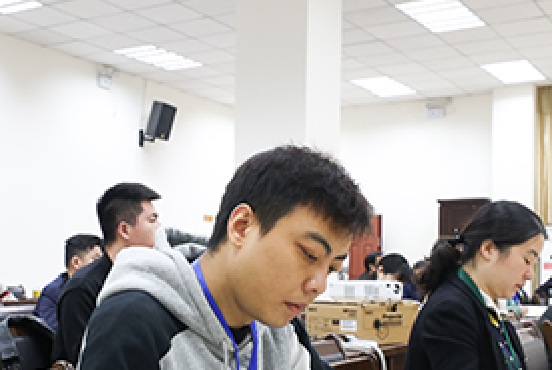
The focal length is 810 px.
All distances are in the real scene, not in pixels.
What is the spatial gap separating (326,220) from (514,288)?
4.80 ft

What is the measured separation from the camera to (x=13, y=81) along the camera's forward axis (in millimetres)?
8544

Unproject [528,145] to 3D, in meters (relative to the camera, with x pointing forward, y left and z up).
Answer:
(10.83, -3.20, 0.47)

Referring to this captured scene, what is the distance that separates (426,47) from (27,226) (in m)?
4.73

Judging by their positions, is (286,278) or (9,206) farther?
(9,206)

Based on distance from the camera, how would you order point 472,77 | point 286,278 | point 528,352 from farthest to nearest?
point 472,77 > point 528,352 > point 286,278

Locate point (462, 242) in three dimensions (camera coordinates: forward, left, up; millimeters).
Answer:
(2536, -565, -179)

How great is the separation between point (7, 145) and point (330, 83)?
13.6 ft

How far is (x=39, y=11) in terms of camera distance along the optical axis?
7.69 meters

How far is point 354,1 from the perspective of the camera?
7.50 m

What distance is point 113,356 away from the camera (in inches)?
37.2

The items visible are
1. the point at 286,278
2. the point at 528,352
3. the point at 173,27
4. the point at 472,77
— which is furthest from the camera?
the point at 472,77

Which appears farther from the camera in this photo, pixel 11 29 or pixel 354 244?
pixel 11 29

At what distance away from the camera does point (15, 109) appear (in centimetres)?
857

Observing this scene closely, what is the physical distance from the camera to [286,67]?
5.62 meters

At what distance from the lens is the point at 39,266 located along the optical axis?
8.80 m

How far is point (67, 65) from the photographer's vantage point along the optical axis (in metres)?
9.22

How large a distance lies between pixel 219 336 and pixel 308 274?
0.15 m

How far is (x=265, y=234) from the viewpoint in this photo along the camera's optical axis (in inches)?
43.6

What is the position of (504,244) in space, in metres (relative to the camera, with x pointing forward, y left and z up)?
(2.42, -0.66, -0.18)

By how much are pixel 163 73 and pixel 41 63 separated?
5.48ft

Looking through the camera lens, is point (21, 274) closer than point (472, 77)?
Yes

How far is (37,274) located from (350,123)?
542cm
